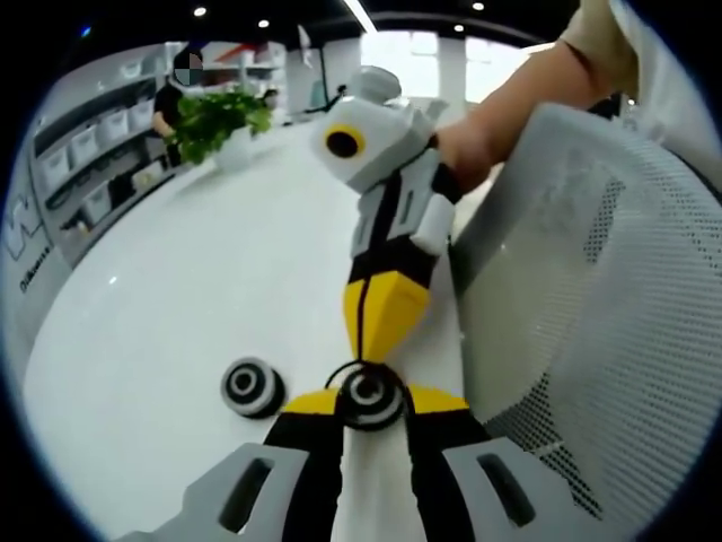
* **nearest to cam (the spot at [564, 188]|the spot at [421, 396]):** spot at [421, 396]
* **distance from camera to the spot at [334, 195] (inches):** 14.2
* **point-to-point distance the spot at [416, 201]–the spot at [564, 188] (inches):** 5.0
